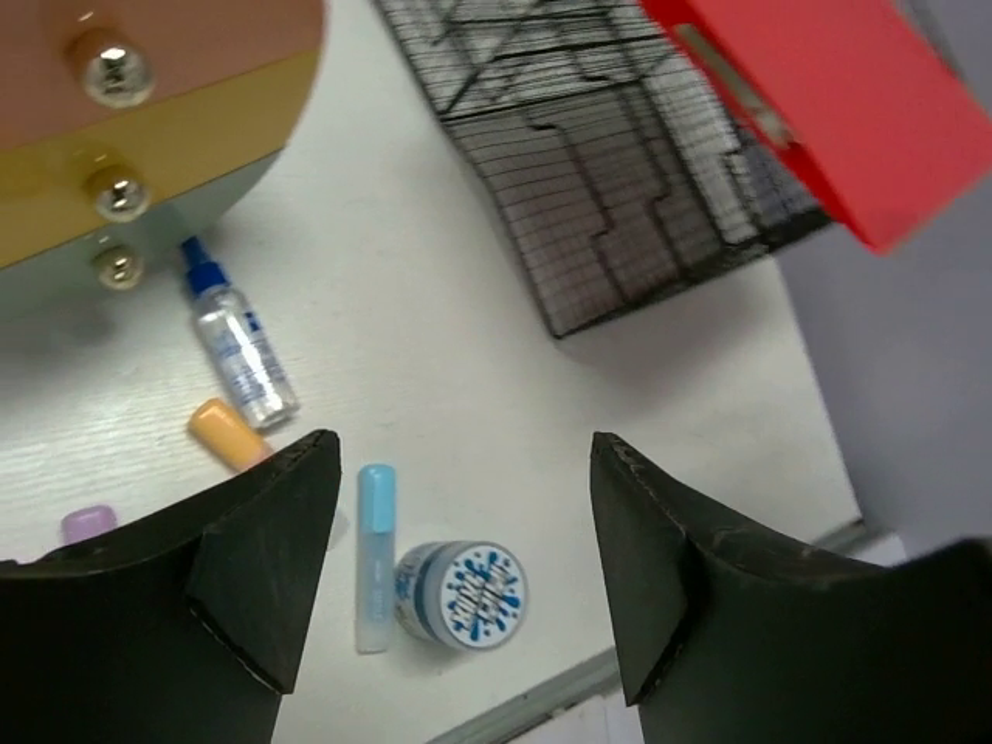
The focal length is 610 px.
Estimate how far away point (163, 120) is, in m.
0.243
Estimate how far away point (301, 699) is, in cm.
36.3
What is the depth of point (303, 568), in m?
0.121
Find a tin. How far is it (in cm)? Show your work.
Position in the image: (461, 595)
Endpoints: (396, 595), (526, 595)
Apparent size = 526 - 396 = 130 px
Actual size: about 8.3 cm
Depth = focal length * actual size / apparent size = 610 * 8.3 / 130 = 38.9 cm
